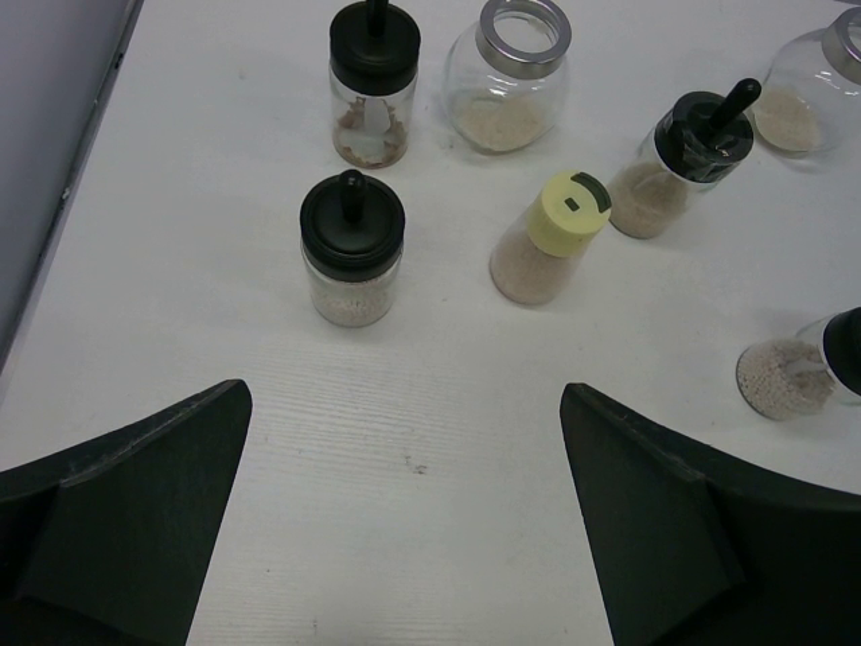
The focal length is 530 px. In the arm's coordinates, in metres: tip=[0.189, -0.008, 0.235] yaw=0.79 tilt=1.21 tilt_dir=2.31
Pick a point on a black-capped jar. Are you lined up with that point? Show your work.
Black-capped jar: at (351, 218)
Spot straight below the gripper: (373, 462)
Gap right in the picture ≈ -0.022 m
Gap up in the picture ≈ 0.123 m
Picture right, in the arm's axes = (cos(yaw), sin(yaw)) = (cos(0.79), sin(0.79)) = (0.704, 0.710)
Picture up, in the arm's axes = (-sin(yaw), cos(yaw)) = (-0.710, 0.704)
Move = gap right · picture right + gap up · picture up = -0.022 · (0.704, 0.710) + 0.123 · (-0.710, 0.704) = (-0.103, 0.071) m
New position = tip + move = (0.189, -0.008) + (-0.103, 0.071) = (0.086, 0.063) m
Length of the move = √((-0.103)² + 0.071²) = 0.125 m
Lined up (within 0.02 m)? 0.125 ≥ 0.02, so no
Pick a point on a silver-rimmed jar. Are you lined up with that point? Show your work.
Silver-rimmed jar: at (506, 66)
Spot straight below the gripper: (373, 462)
Gap right in the picture ≈ 0.079 m
Gap up in the picture ≈ 0.267 m
Picture right, in the arm's axes = (cos(yaw), sin(yaw)) = (cos(0.79), sin(0.79)) = (0.704, 0.710)
Picture up, in the arm's axes = (-sin(yaw), cos(yaw)) = (-0.710, 0.704)
Move = gap right · picture right + gap up · picture up = 0.079 · (0.704, 0.710) + 0.267 · (-0.710, 0.704) = (-0.134, 0.244) m
New position = tip + move = (0.189, -0.008) + (-0.134, 0.244) = (0.055, 0.236) m
Length of the move = √((-0.134)² + 0.244²) = 0.278 m
Lined up (within 0.02 m)? 0.278 ≥ 0.02, so no
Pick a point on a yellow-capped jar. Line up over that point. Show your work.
Yellow-capped jar: at (536, 256)
Spot straight below the gripper: (373, 462)
Gap right in the picture ≈ 0.102 m
Gap up in the picture ≈ 0.132 m
Picture right, in the arm's axes = (cos(yaw), sin(yaw)) = (cos(0.79), sin(0.79)) = (0.704, 0.710)
Picture up, in the arm's axes = (-sin(yaw), cos(yaw)) = (-0.710, 0.704)
Move = gap right · picture right + gap up · picture up = 0.102 · (0.704, 0.710) + 0.132 · (-0.710, 0.704) = (-0.022, 0.165) m
New position = tip + move = (0.189, -0.008) + (-0.022, 0.165) = (0.167, 0.157) m
Length of the move = √((-0.022)² + 0.165²) = 0.166 m
Lined up already (within 0.02 m)? 0.166 ≥ 0.02, so no
